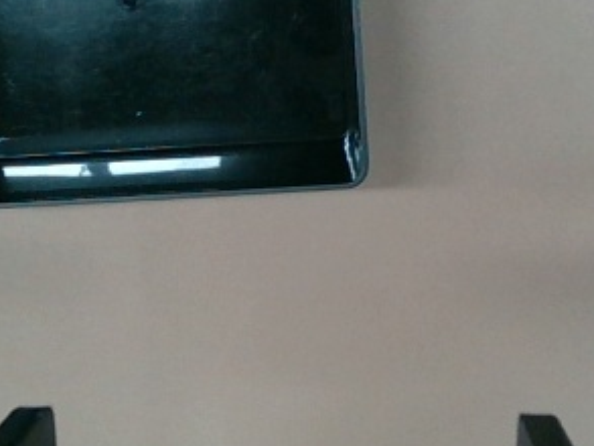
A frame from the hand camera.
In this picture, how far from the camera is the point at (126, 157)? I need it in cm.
58.2 centimetres
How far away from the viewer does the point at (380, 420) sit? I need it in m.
0.639 metres
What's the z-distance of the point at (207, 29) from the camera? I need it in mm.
553 millimetres
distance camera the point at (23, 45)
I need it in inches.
22.2 inches
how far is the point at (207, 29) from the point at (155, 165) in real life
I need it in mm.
104 millimetres
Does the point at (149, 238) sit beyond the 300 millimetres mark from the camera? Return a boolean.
True
